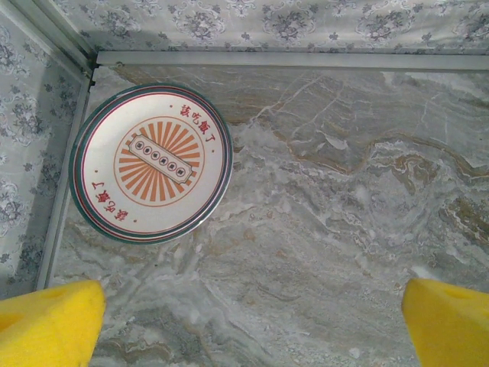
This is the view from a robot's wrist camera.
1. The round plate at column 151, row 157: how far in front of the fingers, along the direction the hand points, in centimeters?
26.9 cm
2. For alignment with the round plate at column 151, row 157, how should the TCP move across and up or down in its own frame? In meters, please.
0.120 m left; 0.054 m down
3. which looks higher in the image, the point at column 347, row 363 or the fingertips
the fingertips
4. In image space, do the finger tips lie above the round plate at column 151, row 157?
no
